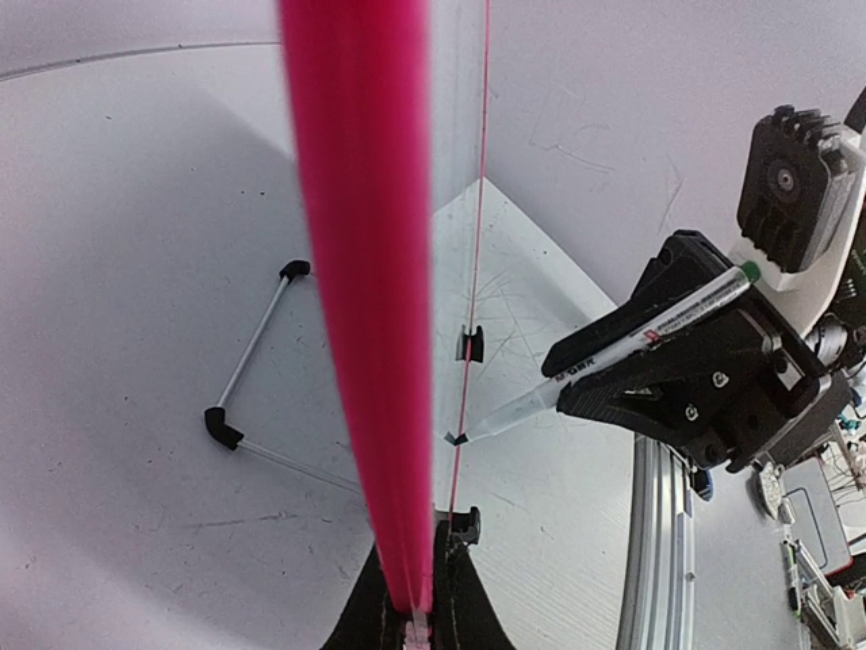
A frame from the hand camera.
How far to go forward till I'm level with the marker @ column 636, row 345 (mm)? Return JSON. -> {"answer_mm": 68}
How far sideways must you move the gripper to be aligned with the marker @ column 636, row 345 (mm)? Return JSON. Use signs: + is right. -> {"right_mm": 74}
